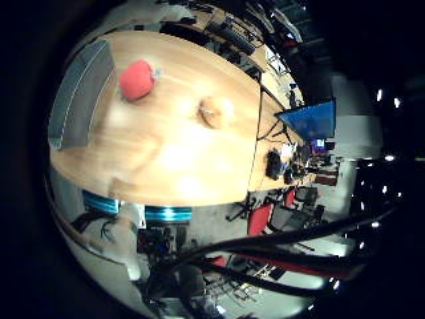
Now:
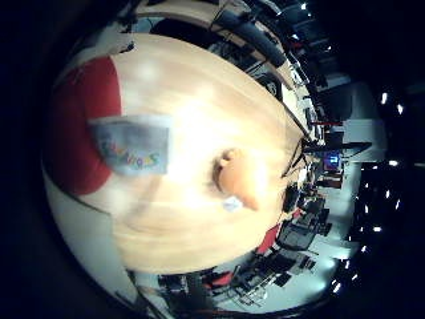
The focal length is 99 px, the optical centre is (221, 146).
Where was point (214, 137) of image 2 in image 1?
[202, 88]
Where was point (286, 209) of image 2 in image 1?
[269, 174]
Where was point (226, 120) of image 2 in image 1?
[210, 81]
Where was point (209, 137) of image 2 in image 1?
[199, 88]
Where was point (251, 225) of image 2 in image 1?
[231, 164]
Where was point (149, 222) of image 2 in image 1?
[153, 130]
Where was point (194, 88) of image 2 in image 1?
[192, 64]
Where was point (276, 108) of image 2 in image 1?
[251, 83]
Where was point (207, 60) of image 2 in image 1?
[201, 51]
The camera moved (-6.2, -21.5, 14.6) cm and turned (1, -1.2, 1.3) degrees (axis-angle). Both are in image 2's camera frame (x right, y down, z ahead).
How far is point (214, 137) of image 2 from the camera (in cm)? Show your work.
Match in image 1: (202, 88)
Lens distortion: too large to triangulate
Depth by eye ≈ 24.2 cm
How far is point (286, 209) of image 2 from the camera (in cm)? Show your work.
Match in image 1: (269, 174)
Lens distortion: too large to triangulate
Depth by eye ≈ 50.5 cm
